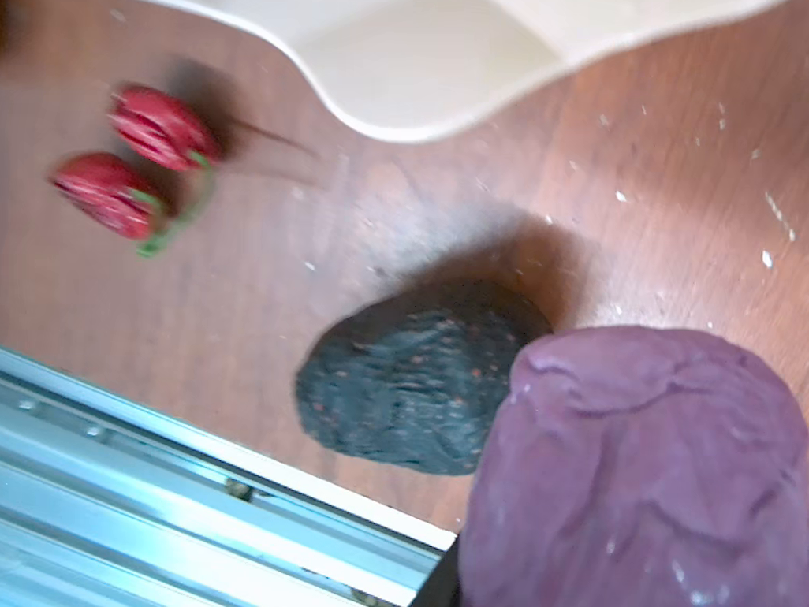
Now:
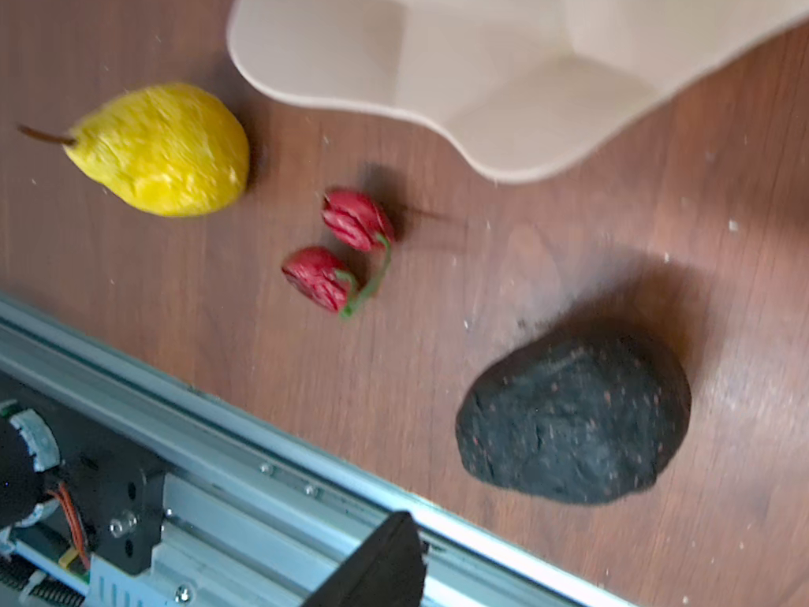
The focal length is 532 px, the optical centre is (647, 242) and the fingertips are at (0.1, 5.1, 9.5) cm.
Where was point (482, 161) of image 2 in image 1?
[344, 108]
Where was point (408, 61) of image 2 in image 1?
out of view
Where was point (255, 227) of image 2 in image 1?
[4, 112]
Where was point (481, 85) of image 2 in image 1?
[345, 3]
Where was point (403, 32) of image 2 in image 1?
out of view
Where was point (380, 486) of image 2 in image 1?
[191, 432]
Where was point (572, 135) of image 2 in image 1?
[458, 94]
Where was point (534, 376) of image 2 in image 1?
[393, 344]
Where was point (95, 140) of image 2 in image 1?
out of view
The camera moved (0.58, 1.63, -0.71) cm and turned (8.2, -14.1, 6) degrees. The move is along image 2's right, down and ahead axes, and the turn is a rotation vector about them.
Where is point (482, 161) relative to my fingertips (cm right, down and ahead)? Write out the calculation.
In image 1: (344, 108)
Lens distortion: small
With the camera's turn undone = (344, 108) rotated by (-8.2, 14.1, -6) degrees = (496, 218)
Parallax in y = 218 - 161 = 57 px
Pixels from centre = 218 - 242 = -24 px
Depth = (focal length * move down - pixels from centre * move ahead) / parallax = (532 * 1.63 - (-24) * (-0.71)) / 57 = (867.16 - 17.04) / 57 = 850.12 / 57 = 14.9 cm
Right of the camera ≈ -4.6 cm
Down from the camera ≈ -2.1 cm
Offset = (right, down, depth) - fingertips = (-4.6, -2.1, 14.9) - (0.1, 5.1, 9.5) = (-4.7, -7.2, 5.4) cm
If I closed now, would that point be between the fingertips? no
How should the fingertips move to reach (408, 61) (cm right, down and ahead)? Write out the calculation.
In image 1: out of view, so can't triangulate
Depth by eye ≈ 18.1 cm
Right of the camera ≈ -8.1 cm
Down from the camera ≈ -5.8 cm
Offset = (right, down, depth) - fingertips = (-8.1, -5.8, 18.1) - (0.1, 5.1, 9.5) = (-8.2, -10.9, 8.6) cm
If I closed now, would that point be between the fingertips? no
